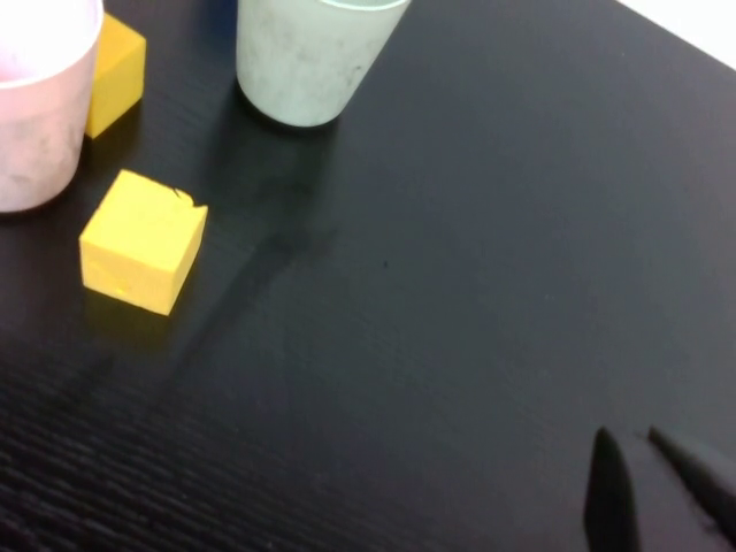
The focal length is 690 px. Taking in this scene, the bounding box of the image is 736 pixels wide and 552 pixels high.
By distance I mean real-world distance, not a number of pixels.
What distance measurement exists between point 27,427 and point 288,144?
187 mm

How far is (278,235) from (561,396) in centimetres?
16.3

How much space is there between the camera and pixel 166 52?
14.48 inches

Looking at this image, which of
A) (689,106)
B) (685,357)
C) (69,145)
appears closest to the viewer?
(69,145)

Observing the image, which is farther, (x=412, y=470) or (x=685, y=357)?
(x=685, y=357)

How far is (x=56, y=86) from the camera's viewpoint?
0.812 feet

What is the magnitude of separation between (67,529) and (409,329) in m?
0.170

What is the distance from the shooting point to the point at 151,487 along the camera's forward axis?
26.5 cm

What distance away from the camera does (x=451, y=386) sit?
33.2 centimetres

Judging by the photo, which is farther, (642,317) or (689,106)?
(689,106)

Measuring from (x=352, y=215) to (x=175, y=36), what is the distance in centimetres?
13.7

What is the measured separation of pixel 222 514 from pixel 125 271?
0.102 meters

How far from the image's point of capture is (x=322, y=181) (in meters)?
0.364

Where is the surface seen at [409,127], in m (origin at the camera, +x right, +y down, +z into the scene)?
(0.030, -0.091, 0.405)

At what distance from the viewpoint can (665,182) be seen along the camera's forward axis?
0.462 metres

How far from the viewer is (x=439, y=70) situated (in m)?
0.437

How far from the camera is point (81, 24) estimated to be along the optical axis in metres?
0.285

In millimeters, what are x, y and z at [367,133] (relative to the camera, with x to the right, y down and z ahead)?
(5, -84, 391)

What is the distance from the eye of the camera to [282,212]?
1.134 ft

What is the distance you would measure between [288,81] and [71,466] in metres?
0.201

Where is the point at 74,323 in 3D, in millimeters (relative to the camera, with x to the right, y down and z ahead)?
(-115, 16, 284)

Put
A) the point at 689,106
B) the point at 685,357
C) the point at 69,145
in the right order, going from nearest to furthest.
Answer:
the point at 69,145 < the point at 685,357 < the point at 689,106
